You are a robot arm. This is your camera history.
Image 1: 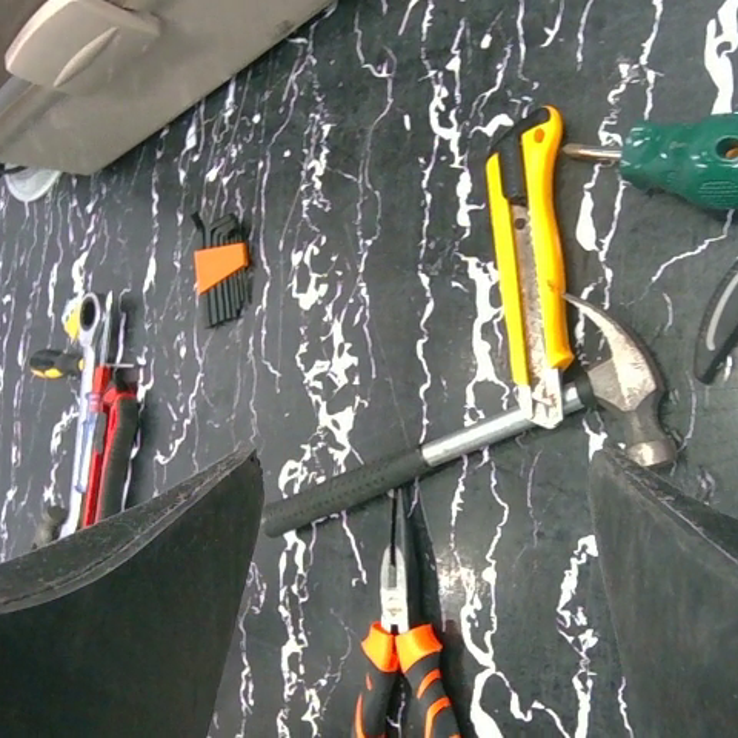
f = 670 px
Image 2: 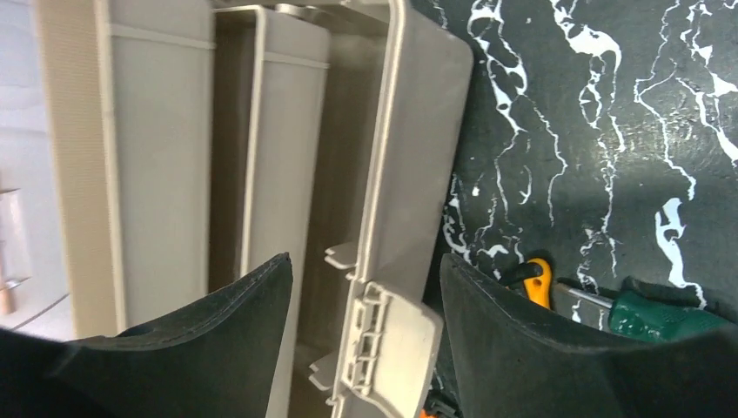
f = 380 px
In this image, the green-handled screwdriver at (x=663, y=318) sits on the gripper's right.
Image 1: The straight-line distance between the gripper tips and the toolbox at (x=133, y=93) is 41.4 centimeters.
